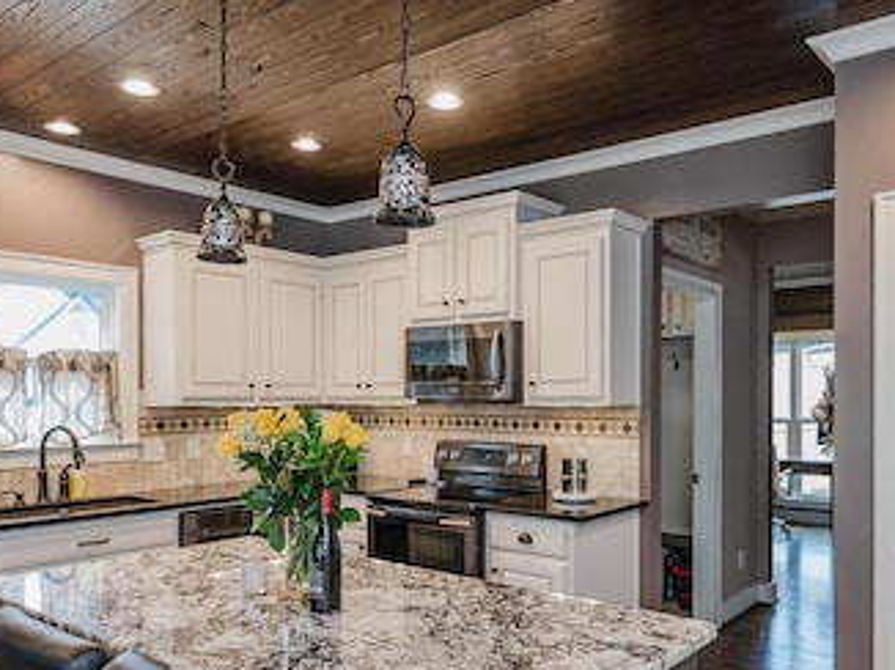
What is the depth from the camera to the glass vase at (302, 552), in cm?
215.4
